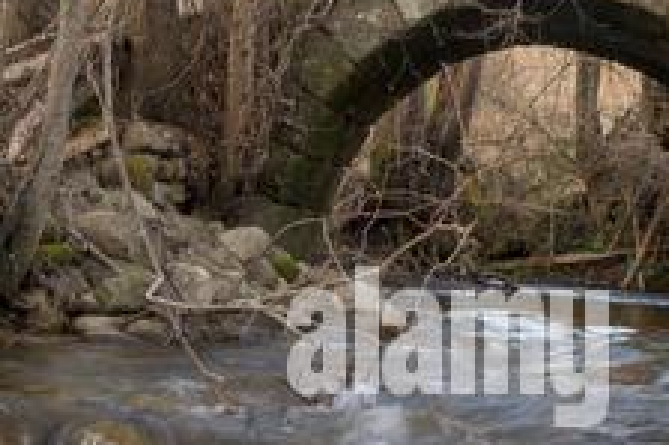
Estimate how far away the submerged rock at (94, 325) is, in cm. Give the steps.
Opposite edges: (71, 326), (122, 326)
True size ≈ 26.9 cm
Size in the image = 122 − 71 = 51 px
Focal length ≈ 1460 px
Depth = focal length × true size ÷ size in the image = 1460 × 26.9 ÷ 51 = 770.1 cm
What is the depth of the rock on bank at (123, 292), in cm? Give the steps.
Opposite edges: (94, 289), (148, 289)
True size ≈ 29.9 cm
Size in the image = 148 − 94 = 54 px
Depth = focal length × true size ÷ size in the image = 1460 × 29.9 ÷ 54 = 808.4 cm
